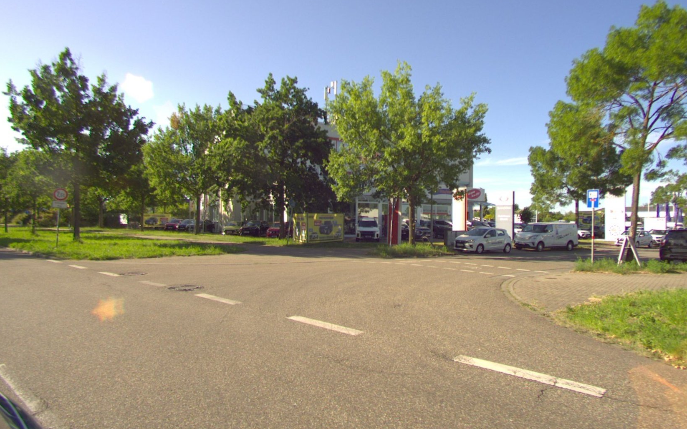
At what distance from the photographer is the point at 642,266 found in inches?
555

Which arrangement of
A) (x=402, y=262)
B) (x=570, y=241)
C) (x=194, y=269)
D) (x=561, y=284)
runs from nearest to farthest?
(x=561, y=284) < (x=194, y=269) < (x=402, y=262) < (x=570, y=241)

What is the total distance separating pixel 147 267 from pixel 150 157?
21386 millimetres

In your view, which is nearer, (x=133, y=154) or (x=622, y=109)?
(x=622, y=109)

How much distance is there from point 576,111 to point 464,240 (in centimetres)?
962

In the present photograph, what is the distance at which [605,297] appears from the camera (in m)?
8.97

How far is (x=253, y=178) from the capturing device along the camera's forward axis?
3164cm

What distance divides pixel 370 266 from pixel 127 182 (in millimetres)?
17396

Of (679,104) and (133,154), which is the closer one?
(679,104)

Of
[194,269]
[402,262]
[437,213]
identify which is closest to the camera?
[194,269]

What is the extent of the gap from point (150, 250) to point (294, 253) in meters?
7.53

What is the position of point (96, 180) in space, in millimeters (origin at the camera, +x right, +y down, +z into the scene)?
(-13808, -1859, 23449)

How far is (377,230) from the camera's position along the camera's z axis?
109 feet

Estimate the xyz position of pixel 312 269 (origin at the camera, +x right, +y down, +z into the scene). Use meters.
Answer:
(-1.06, 1.83, 14.14)

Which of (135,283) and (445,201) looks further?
(445,201)

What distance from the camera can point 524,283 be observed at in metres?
12.0

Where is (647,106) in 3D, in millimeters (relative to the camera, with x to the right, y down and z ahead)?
(10684, -3705, 14437)

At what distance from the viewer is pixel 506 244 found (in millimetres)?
24672

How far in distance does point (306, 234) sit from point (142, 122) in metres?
11.9

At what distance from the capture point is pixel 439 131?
19.5m

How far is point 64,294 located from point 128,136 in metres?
18.4

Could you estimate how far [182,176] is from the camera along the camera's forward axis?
107 ft

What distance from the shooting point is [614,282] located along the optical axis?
11.5 metres
